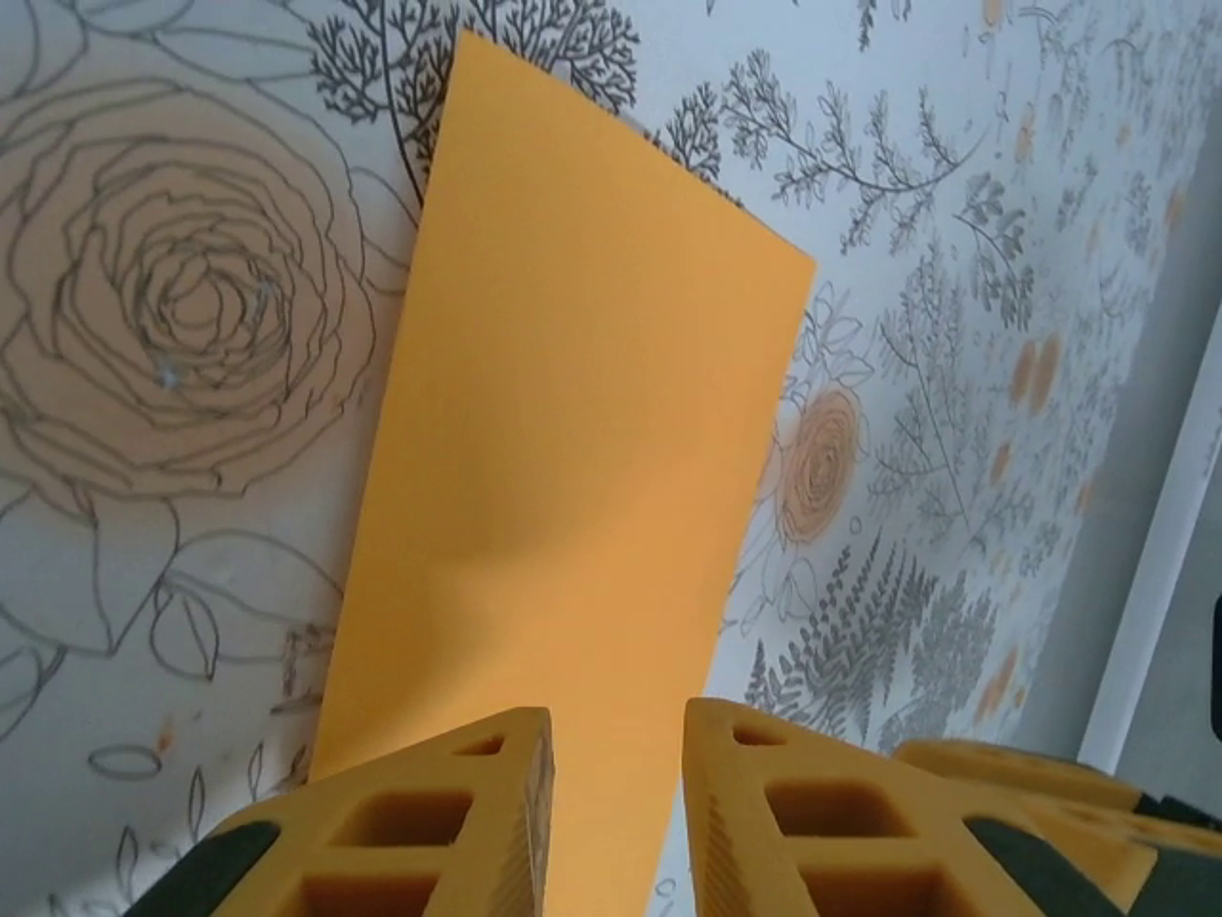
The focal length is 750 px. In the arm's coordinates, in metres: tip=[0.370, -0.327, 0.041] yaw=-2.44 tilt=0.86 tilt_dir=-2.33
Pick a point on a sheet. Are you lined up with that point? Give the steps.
Sheet: at (573, 440)
Where the gripper would land if lowered straight down: (478, 655)
Error right in the image ≈ 0.021 m
Error up in the image ≈ 0.028 m
Image right, in the arm's axes = (cos(yaw), sin(yaw)) = (cos(-2.44), sin(-2.44)) = (-0.764, -0.645)
Image up, in the arm's axes = (-sin(yaw), cos(yaw)) = (0.645, -0.764)
Move = error right * image right + error up * image up = 0.021 * (-0.764, -0.645) + 0.028 * (0.645, -0.764) = (0.002, -0.035) m
New position = tip + move = (0.370, -0.327) + (0.002, -0.035) = (0.372, -0.362) m
Length of the move = sqrt(0.002^2 + (-0.035)^2) = 0.035 m
Lined up (within 0.02 m)? 0.035 >= 0.02, so no
